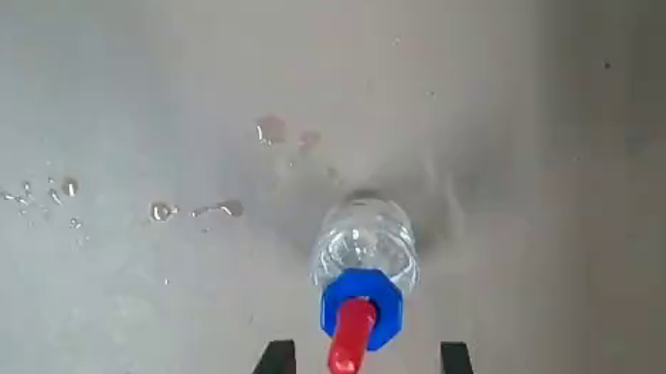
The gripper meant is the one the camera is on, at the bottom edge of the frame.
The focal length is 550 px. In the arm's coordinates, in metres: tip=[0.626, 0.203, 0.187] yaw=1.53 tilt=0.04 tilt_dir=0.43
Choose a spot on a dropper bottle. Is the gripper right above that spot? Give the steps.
Dropper bottle: pixel (367, 257)
Going straight down, the gripper lands at: (377, 274)
Offset right in the picture ≈ -0.005 m
Offset up in the picture ≈ 0.001 m
Picture right, in the arm's axes = (cos(yaw), sin(yaw)) = (cos(1.53), sin(1.53)) = (0.041, 0.999)
Picture up, in the arm's axes = (-sin(yaw), cos(yaw)) = (-0.999, 0.041)
Move = offset right × picture right + offset up × picture up = -0.005 × (0.041, 0.999) + 0.001 × (-0.999, 0.041) = (-0.001, -0.005) m
Target = tip + move = (0.626, 0.203) + (-0.001, -0.005) = (0.625, 0.198) m
Length of the move = √((-0.001)² + (-0.005)²) = 0.005 m
Lined up (within 0.02 m)? 0.005 < 0.02, so yes
